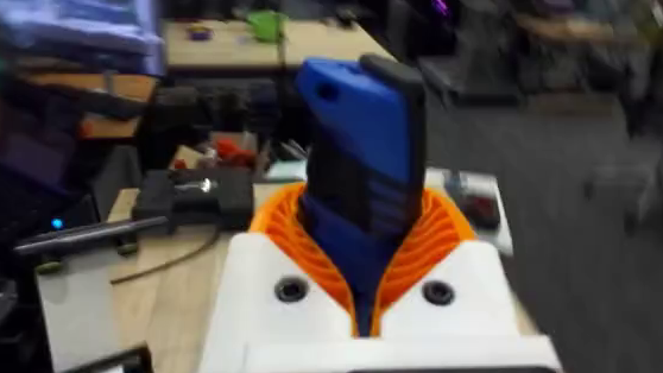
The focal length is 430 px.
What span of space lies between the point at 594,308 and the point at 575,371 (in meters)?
0.427

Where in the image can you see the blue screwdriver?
(362, 147)

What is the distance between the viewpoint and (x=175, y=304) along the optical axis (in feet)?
2.358

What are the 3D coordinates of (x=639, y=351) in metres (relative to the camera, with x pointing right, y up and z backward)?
(1.322, -0.707, -1.817)

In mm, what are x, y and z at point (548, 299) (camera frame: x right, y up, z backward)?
(1044, -547, -2058)

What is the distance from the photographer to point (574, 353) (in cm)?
180.3

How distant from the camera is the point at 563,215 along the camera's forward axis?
2.670m

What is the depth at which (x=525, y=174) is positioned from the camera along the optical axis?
312.9cm

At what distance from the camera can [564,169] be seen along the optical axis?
10.535 feet

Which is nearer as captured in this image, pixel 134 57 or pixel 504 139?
pixel 134 57

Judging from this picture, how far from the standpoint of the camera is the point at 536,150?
3480 mm

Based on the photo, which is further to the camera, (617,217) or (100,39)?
(617,217)

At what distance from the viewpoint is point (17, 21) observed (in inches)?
58.51

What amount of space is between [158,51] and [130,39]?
0.093 m

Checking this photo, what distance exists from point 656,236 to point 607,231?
0.935 feet

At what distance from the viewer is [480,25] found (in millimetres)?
4244

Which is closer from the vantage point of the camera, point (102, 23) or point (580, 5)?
point (102, 23)

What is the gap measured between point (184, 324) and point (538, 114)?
4255mm
